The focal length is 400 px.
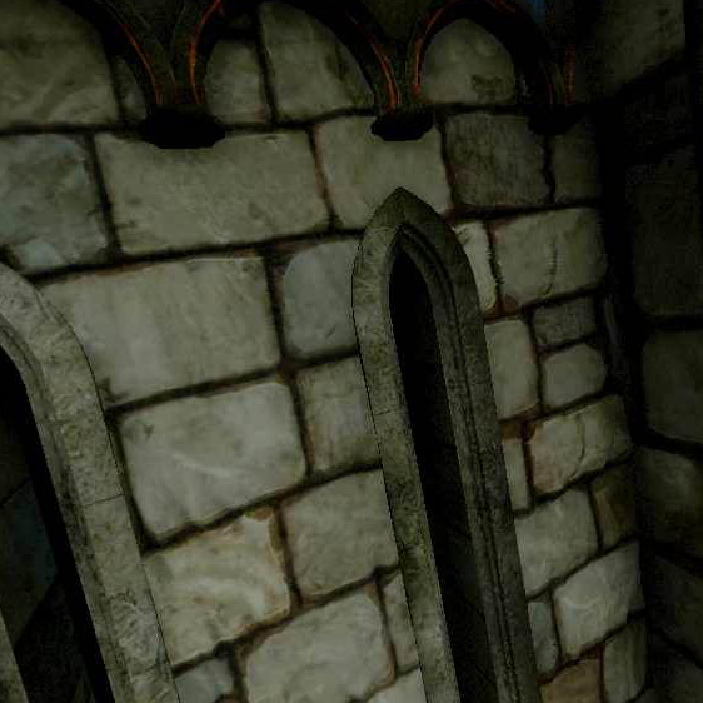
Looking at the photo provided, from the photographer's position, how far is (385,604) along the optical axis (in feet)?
3.59

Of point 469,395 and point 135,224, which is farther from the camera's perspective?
point 469,395

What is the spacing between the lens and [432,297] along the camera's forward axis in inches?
44.9

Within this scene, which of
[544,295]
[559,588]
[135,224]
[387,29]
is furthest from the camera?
[559,588]

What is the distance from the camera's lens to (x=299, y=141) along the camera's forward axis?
0.94 m

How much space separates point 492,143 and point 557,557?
131 cm

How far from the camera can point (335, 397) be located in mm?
1007

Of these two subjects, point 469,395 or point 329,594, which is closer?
point 329,594

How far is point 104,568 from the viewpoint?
0.83m

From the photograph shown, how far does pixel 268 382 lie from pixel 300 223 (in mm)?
387

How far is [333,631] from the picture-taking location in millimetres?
1035

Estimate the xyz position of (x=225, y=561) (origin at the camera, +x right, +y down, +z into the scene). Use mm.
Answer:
(-288, 479, 931)

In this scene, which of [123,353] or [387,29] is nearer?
[123,353]

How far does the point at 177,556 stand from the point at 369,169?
101cm

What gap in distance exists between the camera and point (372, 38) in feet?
3.08

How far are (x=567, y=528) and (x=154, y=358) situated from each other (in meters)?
1.35

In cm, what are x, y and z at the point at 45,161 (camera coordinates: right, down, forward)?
(-59, -36, 77)

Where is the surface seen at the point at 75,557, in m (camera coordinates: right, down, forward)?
(-0.58, 0.43, 0.85)

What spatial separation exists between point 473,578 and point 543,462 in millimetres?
430

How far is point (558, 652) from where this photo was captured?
4.37 ft

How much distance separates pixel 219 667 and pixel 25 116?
122 centimetres

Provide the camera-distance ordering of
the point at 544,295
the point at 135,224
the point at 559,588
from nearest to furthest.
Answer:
the point at 135,224, the point at 544,295, the point at 559,588

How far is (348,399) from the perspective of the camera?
1019mm
